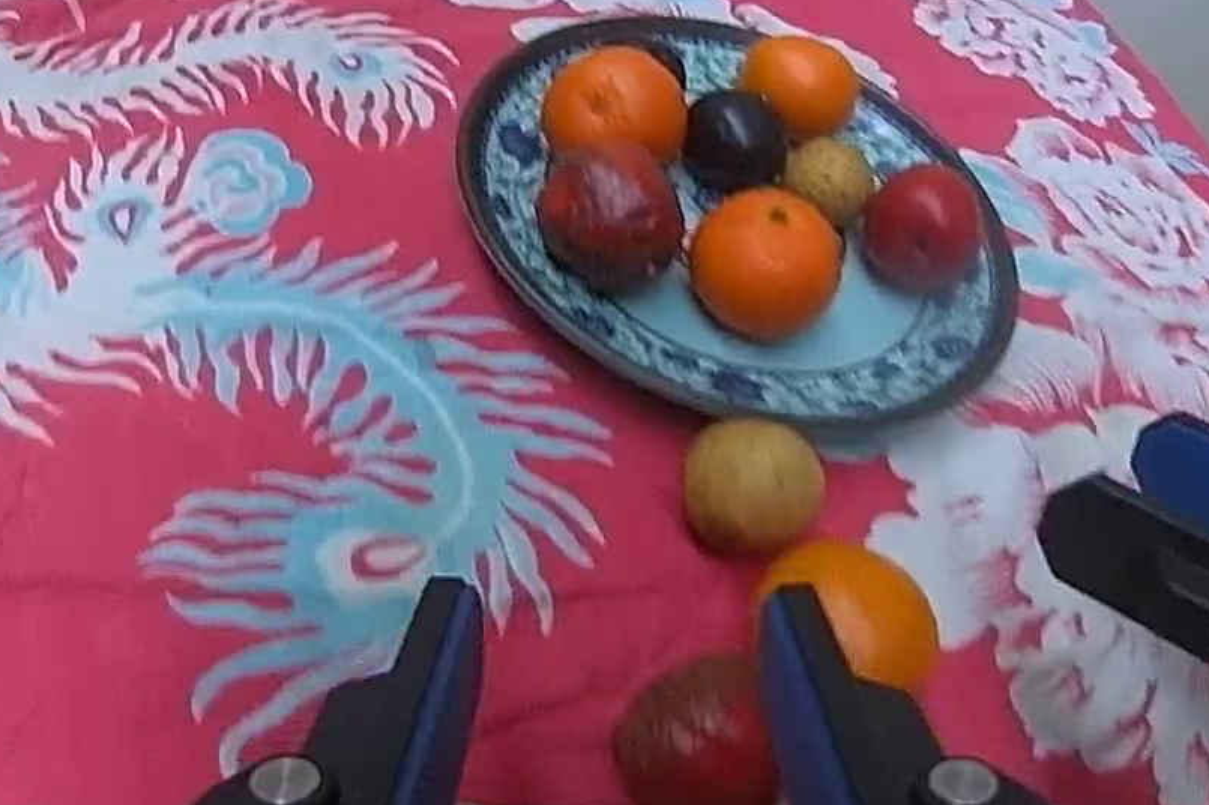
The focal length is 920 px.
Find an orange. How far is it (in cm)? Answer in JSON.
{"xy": [765, 262], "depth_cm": 19.0}
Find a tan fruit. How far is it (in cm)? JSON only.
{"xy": [756, 485], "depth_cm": 16.4}
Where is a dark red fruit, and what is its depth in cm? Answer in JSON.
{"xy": [697, 771], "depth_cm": 12.8}
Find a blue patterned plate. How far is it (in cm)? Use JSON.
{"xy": [880, 356], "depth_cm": 21.2}
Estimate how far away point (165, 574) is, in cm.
14.9
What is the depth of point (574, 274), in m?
0.20
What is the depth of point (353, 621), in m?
0.15
